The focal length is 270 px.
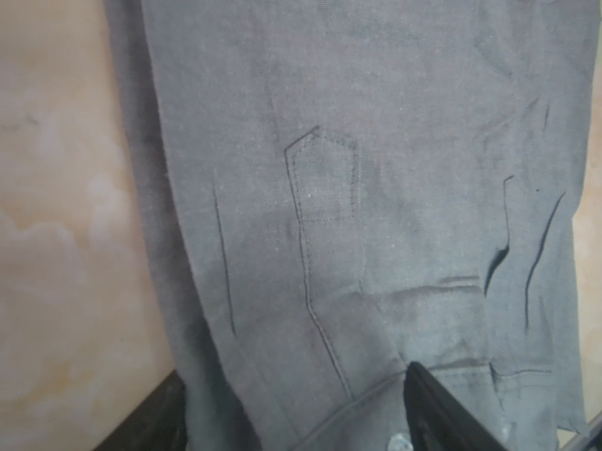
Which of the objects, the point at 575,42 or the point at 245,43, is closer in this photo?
the point at 245,43

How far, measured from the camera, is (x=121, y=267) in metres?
0.087

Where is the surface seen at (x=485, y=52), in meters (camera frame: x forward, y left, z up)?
(0.146, -0.099, 0.087)

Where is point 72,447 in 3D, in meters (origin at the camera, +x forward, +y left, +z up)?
(0.084, 0.072, -0.066)

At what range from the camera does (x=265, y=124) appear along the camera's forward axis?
0.320ft

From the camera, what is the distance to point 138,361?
9.0cm

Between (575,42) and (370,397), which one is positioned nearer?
(370,397)

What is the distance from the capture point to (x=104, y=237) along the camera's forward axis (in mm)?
85

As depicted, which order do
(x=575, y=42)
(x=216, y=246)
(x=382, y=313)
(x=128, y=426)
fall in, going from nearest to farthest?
1. (x=128, y=426)
2. (x=216, y=246)
3. (x=382, y=313)
4. (x=575, y=42)

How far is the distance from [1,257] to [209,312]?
60 millimetres

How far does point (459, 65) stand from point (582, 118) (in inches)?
5.10

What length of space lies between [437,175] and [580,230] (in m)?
0.152

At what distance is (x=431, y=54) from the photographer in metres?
0.130

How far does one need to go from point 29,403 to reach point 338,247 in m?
0.109

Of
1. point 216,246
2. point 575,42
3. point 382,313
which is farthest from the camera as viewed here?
point 575,42

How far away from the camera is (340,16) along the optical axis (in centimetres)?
10.7

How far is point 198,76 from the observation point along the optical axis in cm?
8.8

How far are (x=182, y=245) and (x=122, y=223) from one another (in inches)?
0.76

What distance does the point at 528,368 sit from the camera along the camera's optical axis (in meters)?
0.158

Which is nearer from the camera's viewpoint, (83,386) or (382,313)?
(83,386)

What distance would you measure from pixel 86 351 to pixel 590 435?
336mm

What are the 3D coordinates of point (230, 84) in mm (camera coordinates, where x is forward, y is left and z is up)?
(92, 24, 45)

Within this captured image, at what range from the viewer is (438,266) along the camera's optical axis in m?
0.130
